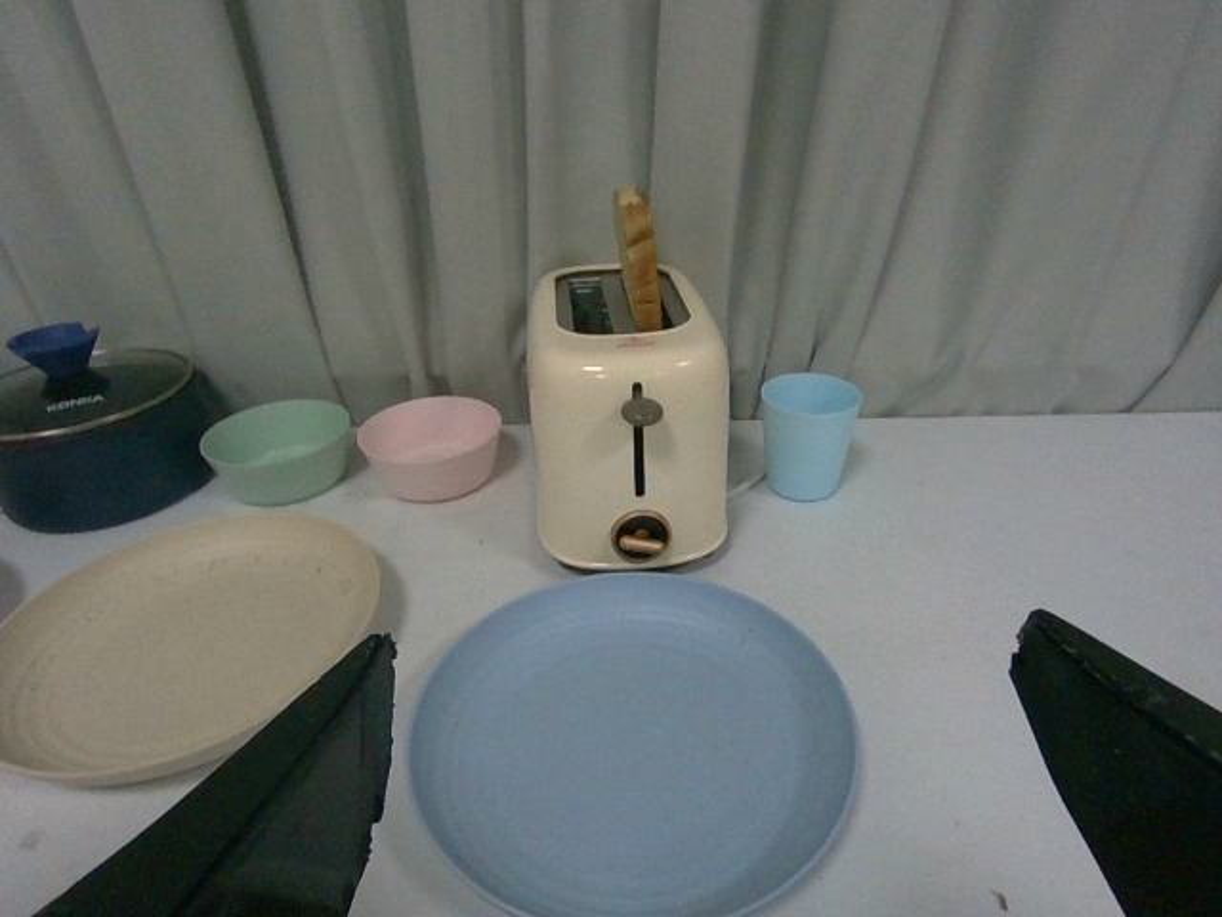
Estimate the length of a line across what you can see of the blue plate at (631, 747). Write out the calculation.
Real span ≈ 22.0 cm
Opposite edges: (409, 746), (856, 746)
Span in pixels = 856 - 409 = 447 px
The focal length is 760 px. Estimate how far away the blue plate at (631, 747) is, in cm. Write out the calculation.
Depth = focal length × real span / span in pixels = 760 × 22.0 / 447 = 37.4 cm
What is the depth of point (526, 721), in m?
0.405
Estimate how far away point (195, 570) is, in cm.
52.7
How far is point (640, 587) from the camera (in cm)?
47.5
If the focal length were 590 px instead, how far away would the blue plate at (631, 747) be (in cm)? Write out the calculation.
Depth = focal length × real span / span in pixels = 590 × 22.0 / 447 = 29.0 cm
